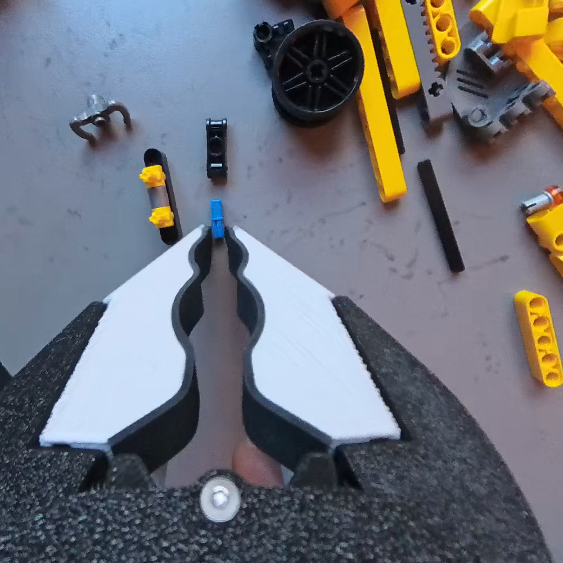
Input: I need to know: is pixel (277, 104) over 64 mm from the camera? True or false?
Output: true
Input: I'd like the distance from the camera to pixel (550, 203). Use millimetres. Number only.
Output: 154
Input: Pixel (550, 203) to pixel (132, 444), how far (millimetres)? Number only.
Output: 166
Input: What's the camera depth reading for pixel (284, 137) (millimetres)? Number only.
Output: 147
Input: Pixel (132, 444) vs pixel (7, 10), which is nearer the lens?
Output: pixel (132, 444)
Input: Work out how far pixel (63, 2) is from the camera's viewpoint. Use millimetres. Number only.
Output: 128
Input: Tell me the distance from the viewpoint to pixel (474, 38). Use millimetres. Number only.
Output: 142
